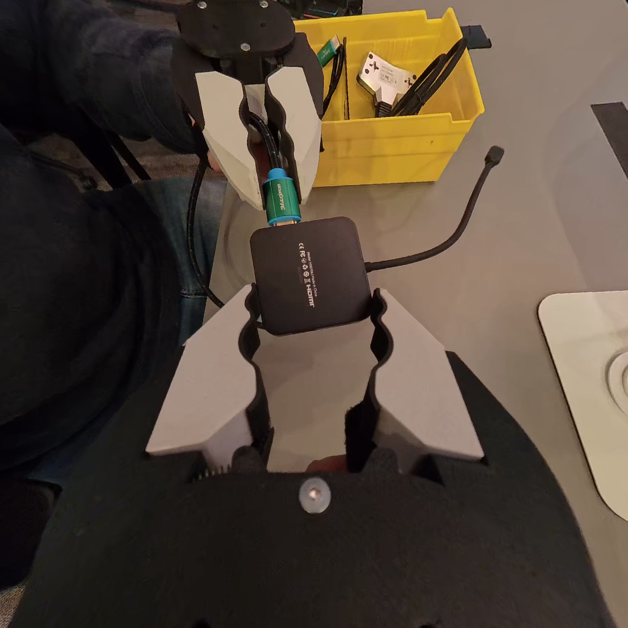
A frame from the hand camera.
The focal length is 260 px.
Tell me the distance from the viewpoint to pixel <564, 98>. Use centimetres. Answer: 42.8 centimetres.
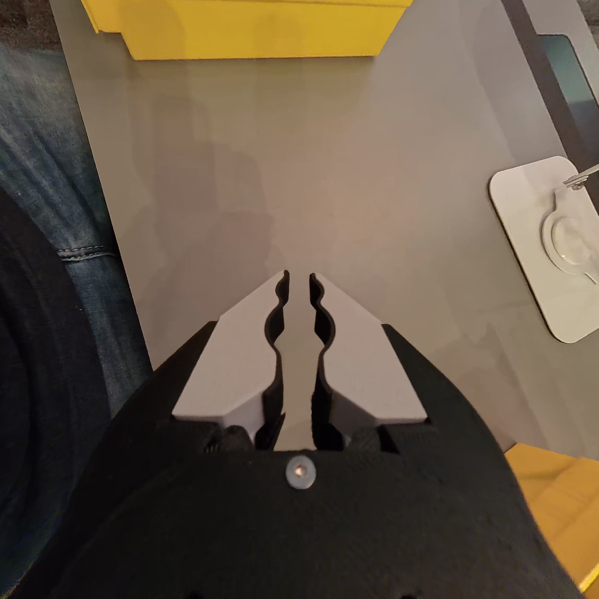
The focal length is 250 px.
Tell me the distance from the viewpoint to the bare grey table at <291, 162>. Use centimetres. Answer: 25.5 centimetres.
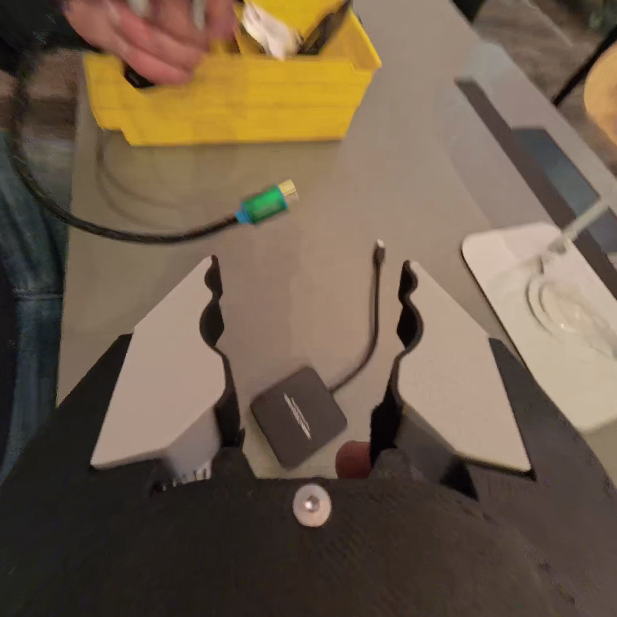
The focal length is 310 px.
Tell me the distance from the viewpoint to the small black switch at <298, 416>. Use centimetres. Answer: 25.5 centimetres.
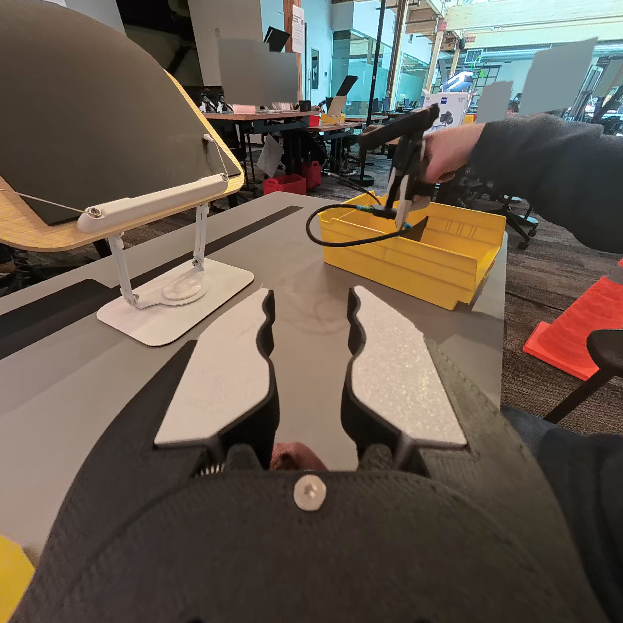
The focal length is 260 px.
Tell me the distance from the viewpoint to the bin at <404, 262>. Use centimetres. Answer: 42.8 centimetres.
